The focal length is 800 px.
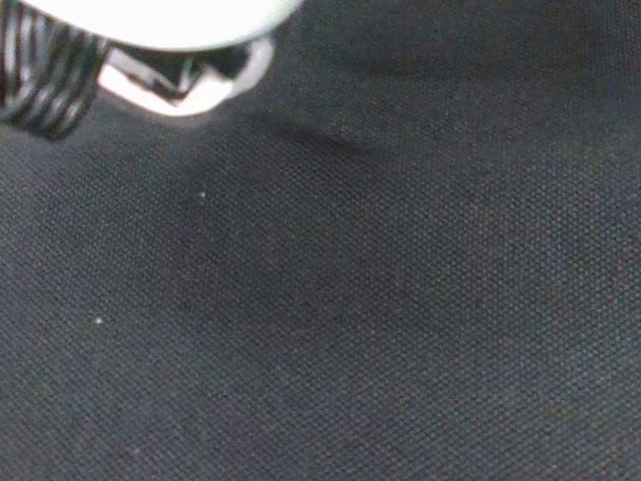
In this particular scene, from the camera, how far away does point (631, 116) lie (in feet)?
0.430

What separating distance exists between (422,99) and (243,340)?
5.1 cm

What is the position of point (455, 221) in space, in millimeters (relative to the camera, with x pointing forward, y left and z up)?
(125, -21, 3)

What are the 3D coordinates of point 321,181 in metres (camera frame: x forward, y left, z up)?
(0.130, 0.000, 0.010)

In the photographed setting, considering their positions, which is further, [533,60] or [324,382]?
[533,60]

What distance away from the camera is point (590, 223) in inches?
4.84

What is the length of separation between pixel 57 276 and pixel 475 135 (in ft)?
0.231

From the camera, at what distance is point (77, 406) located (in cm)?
11.6

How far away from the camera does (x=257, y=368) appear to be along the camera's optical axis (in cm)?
11.7

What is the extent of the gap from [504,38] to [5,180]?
8.8 centimetres

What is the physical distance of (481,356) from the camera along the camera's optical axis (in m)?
0.115

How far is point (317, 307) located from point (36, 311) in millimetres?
44

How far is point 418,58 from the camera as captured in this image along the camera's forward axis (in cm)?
14.0

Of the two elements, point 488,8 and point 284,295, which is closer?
point 284,295

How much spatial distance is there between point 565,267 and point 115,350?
6.7 cm

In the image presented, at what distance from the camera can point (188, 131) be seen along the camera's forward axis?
0.449 ft

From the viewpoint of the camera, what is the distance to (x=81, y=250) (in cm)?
12.8

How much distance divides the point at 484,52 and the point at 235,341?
65 mm

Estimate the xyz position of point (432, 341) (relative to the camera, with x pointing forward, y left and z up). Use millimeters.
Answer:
(116, -16, -15)

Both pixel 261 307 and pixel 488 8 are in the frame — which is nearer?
pixel 261 307

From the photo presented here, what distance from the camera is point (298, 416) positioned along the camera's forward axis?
0.113 meters
